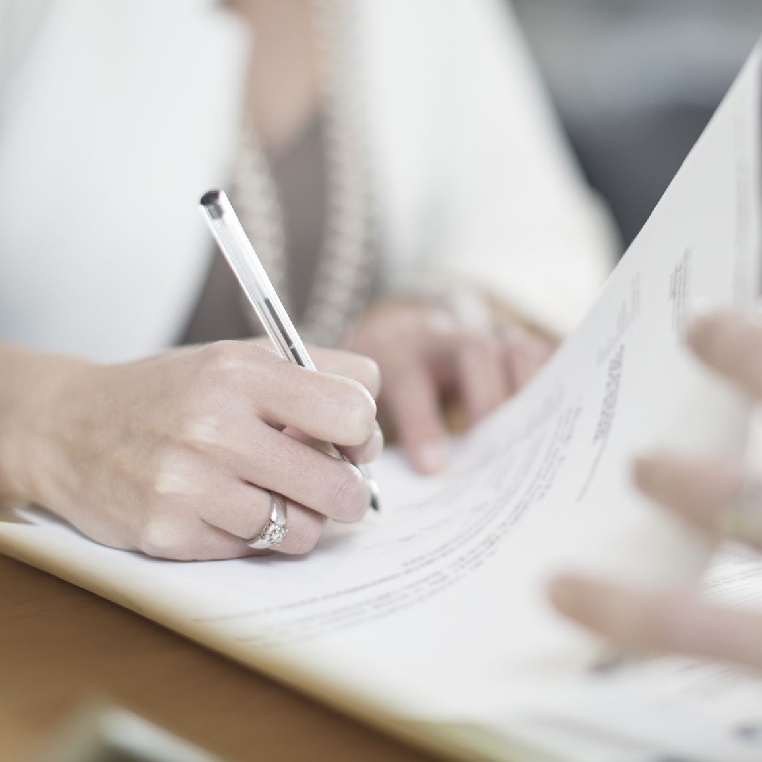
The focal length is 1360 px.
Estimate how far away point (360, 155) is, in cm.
91.2
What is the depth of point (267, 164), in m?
0.875
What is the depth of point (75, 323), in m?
0.778
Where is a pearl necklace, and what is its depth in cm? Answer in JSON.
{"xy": [341, 173], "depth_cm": 90.4}
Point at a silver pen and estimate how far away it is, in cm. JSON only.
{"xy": [264, 299], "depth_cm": 45.8}
